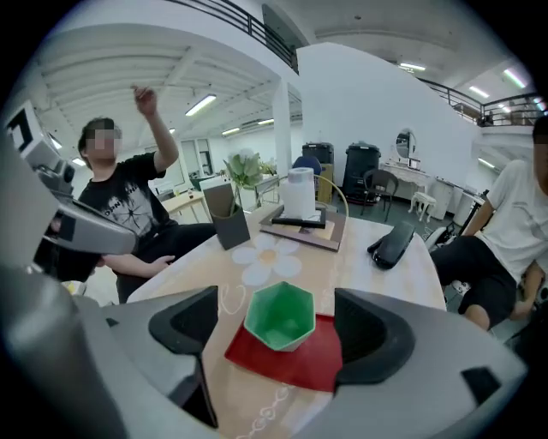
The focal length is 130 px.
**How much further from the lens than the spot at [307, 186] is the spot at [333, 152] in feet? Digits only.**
5.8

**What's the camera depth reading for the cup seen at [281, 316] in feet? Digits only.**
0.5

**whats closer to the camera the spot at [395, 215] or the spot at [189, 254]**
spot at [189, 254]

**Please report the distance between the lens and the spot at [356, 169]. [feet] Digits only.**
5.9

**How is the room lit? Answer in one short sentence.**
The room is brightly lit, with long tube-style lights on the ceiling.

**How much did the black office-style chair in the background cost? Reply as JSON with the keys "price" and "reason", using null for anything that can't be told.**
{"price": null, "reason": "The photo doesn't show what the chair cost."}

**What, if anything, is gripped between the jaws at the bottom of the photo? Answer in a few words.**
Nothing is clearly gripped.

